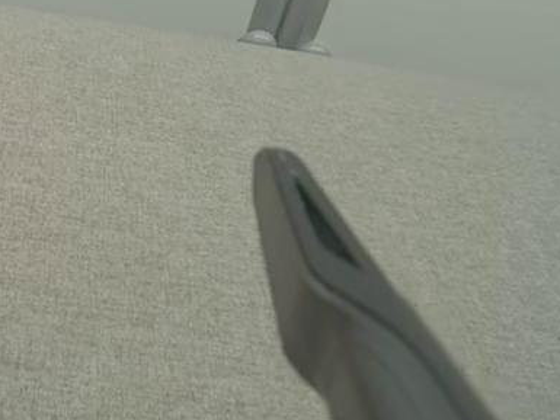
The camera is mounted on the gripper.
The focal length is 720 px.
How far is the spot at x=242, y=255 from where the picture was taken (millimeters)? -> About 289 mm from the camera.
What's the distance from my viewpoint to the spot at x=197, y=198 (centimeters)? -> Maybe 30.5 cm.
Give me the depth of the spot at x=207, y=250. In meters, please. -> Around 0.283 m.
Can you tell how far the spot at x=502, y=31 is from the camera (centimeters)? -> 82.2 cm or so.
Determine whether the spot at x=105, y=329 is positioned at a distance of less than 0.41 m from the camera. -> Yes.
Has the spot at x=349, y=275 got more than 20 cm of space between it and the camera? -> No.
